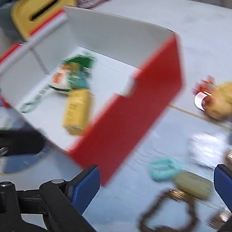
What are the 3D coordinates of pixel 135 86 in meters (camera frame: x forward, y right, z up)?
(0.276, 0.022, 0.035)

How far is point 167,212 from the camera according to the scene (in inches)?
10.77

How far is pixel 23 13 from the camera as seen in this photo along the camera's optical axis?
1.624 ft

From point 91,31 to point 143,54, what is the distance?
0.422 ft

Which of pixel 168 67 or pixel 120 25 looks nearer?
pixel 168 67

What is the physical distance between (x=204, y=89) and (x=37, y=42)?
12.84 inches

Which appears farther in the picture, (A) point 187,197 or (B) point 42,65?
(B) point 42,65

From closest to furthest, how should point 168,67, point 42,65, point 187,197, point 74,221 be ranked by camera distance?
point 74,221, point 187,197, point 168,67, point 42,65

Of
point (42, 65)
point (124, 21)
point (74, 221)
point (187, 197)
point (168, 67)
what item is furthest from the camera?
point (42, 65)

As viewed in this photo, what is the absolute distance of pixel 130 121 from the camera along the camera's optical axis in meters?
0.299

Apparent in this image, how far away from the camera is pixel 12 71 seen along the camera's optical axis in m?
0.429

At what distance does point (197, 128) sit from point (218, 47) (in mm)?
187

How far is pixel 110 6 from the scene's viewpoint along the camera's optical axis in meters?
0.605

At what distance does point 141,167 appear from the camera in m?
0.318

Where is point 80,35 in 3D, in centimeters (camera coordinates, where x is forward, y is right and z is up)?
(48.0, -7.9, 16.7)

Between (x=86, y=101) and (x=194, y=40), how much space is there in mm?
245

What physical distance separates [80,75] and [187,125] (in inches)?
8.01

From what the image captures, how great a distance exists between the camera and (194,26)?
46.4 centimetres

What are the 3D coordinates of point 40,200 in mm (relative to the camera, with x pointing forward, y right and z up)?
(83, -30, -32)

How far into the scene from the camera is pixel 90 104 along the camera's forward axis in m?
0.401

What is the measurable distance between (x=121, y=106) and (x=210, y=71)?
20.1 cm

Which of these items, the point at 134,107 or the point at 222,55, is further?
the point at 222,55

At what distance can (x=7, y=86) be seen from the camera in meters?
0.435
